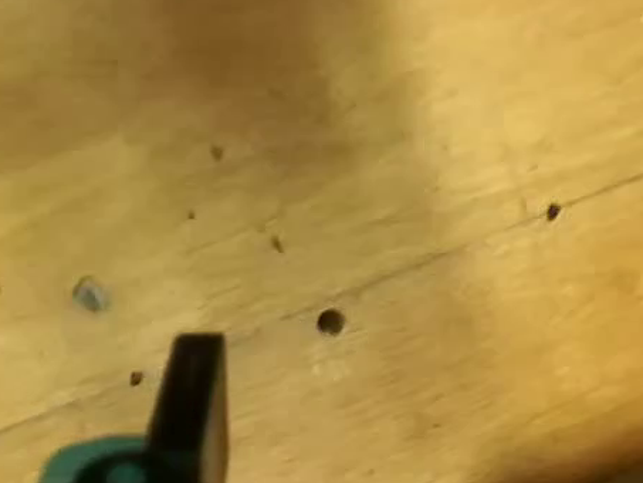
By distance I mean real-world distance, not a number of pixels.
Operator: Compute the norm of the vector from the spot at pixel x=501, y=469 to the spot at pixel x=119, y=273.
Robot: Just about 16.6 cm.
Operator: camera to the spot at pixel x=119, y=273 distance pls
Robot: Its depth is about 36.7 cm.
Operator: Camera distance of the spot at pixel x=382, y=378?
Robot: Looks like 39.1 cm.
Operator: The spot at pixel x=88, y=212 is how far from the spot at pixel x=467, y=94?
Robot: ~14.6 cm
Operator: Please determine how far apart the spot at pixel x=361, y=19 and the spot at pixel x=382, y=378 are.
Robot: The distance is about 13.3 cm.
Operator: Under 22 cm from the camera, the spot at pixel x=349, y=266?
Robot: no
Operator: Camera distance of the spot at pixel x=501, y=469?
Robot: Looks like 40.3 cm.
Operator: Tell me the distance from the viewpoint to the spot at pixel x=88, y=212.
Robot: It's roughly 36.4 cm from the lens.
